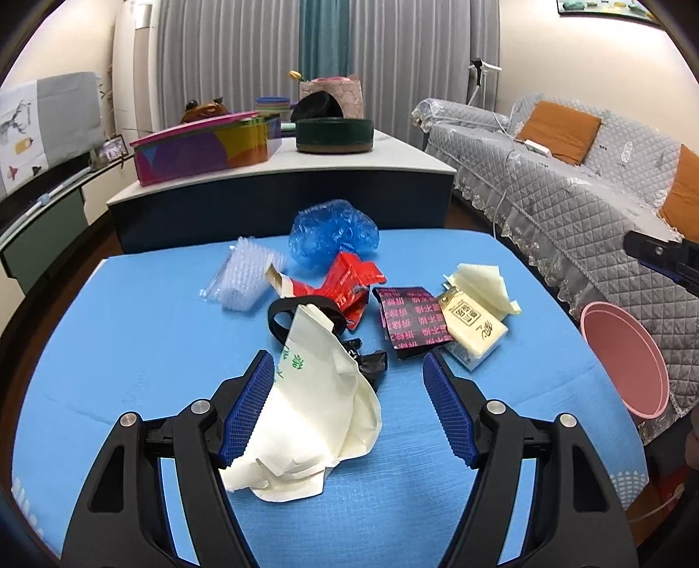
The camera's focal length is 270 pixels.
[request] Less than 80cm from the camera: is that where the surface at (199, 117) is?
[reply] yep
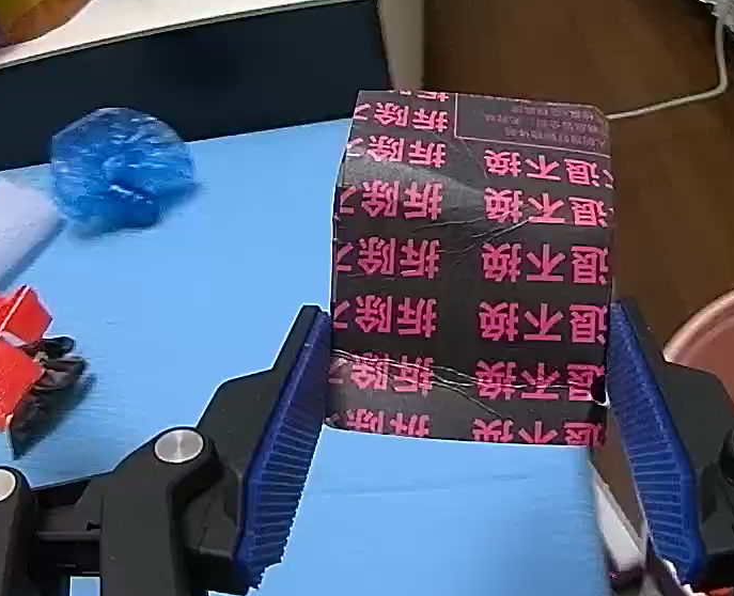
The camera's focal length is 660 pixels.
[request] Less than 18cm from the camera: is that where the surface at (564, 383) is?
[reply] yep
